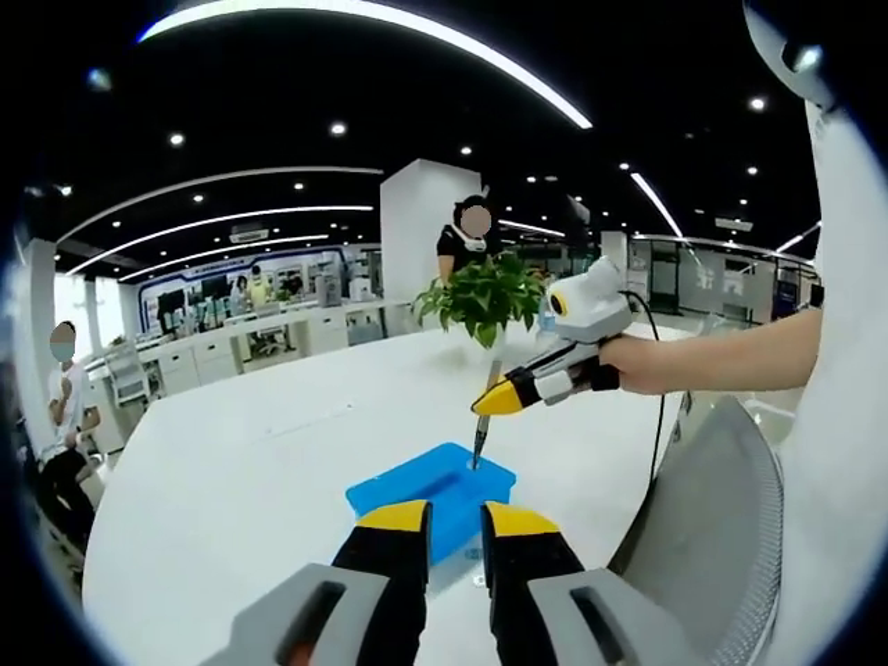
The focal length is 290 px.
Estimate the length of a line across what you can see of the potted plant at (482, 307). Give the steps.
Actual span ≈ 23.6 cm
Opposite edges: (464, 267), (496, 339)
Apparent span = √((496 − 464)² + (339 − 267)²) = 79 px
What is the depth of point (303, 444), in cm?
47.4
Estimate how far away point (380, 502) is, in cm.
32.1
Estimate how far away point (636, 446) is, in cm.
42.6
